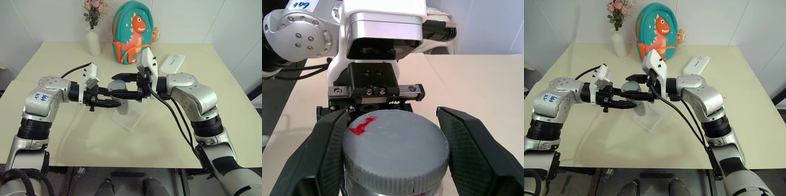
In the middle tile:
the grey lid at pixel (393, 149) span across: 4.3 centimeters.
lens-to-grey lid at pixel (393, 149) distance: 7.9 centimeters.
